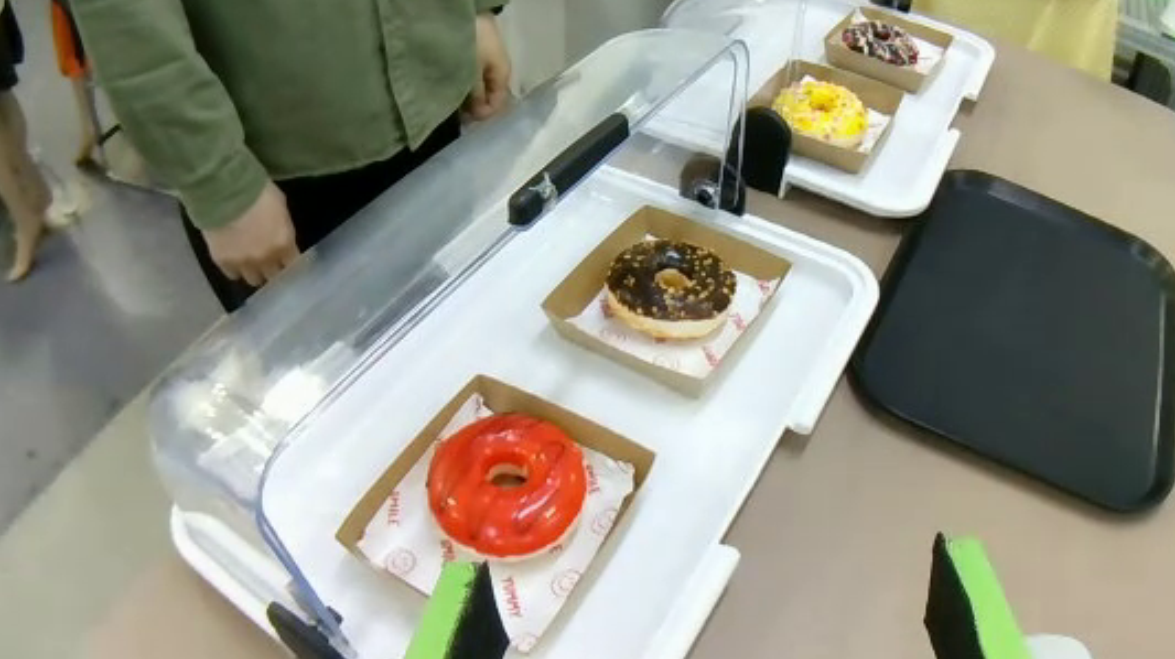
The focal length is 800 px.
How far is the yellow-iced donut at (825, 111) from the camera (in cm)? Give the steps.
Physical span ≈ 9.4 cm
Edges: (778, 94), (867, 126)
Span in the image = sqrt((867 - 778)^2 + (126 - 94)^2) = 95 px
Depth = focal length * physical span / span in the image = 800 * 9.4 / 95 = 79.2 cm
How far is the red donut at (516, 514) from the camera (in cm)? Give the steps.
Physical span ≈ 8.9 cm
Edges: (428, 485), (585, 485)
Span in the image = 585 - 428 = 157 px
Depth = focal length * physical span / span in the image = 800 * 8.9 / 157 = 45.4 cm
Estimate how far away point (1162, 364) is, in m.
0.583
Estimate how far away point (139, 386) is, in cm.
164.9
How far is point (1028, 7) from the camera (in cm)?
150.1
